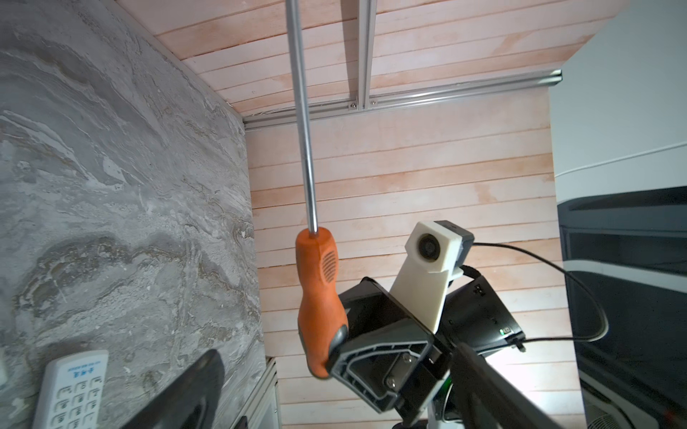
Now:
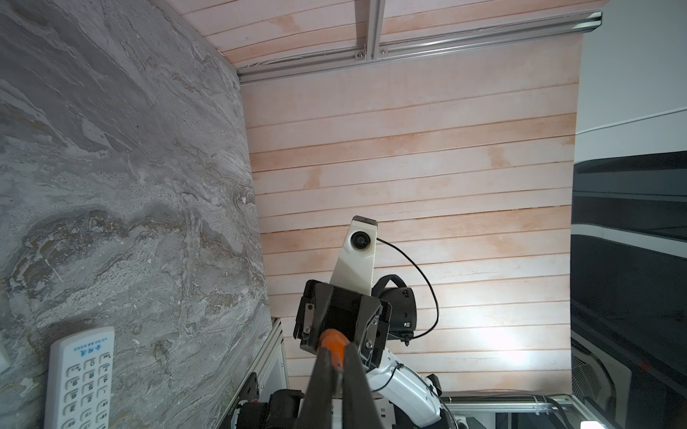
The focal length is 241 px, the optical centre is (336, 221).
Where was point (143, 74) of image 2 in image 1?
[160, 121]
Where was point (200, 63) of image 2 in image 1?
[210, 112]
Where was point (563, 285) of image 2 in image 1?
[562, 319]
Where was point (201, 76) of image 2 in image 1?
[210, 123]
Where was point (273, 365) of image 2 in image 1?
[266, 409]
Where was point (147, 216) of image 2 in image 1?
[150, 245]
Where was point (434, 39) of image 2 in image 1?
[418, 92]
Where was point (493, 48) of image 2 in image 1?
[471, 99]
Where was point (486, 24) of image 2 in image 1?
[462, 80]
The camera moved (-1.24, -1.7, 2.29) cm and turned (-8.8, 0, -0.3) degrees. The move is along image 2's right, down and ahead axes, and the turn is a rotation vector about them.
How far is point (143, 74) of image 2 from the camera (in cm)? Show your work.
Match in image 1: (160, 121)
Lens distortion: small, but non-square pixels can throw off triangulation
Depth by eye ≈ 35.9 cm
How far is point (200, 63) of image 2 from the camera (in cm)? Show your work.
Match in image 1: (210, 112)
Lens distortion: small, but non-square pixels can throw off triangulation
Depth by eye ≈ 49.6 cm
